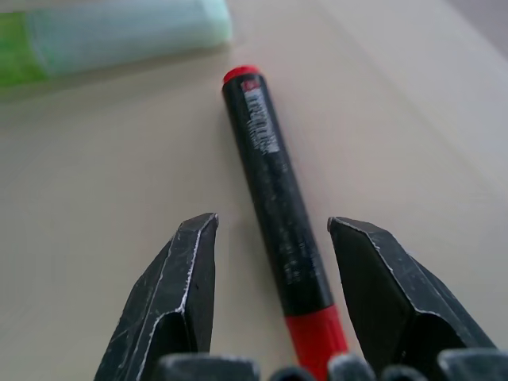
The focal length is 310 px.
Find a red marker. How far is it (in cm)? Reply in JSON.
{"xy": [275, 199], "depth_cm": 11.8}
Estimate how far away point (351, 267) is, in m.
0.084
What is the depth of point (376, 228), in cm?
8.1
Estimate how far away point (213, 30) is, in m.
0.139
